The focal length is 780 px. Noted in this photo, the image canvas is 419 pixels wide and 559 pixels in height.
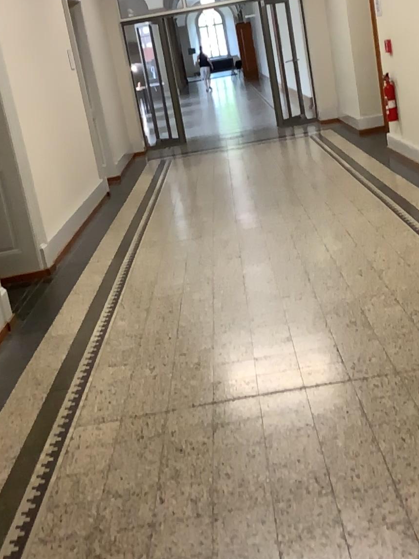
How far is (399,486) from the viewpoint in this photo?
2.58 m

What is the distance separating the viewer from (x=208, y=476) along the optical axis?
9.35 feet

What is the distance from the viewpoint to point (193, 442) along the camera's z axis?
3.10 metres

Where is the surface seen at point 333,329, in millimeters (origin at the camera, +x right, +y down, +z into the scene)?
(628, 251, 3971)

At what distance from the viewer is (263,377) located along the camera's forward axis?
358 cm

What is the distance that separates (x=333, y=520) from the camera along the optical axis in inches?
97.6

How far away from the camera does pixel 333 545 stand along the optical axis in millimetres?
2363

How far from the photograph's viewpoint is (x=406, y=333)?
12.3 ft

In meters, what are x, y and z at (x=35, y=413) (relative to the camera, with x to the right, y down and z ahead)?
(-0.78, 0.60, 3.59)

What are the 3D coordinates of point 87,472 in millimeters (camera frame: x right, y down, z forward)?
(-459, 724, 3035)

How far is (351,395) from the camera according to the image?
3.25 m

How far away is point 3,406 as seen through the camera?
12.2 feet
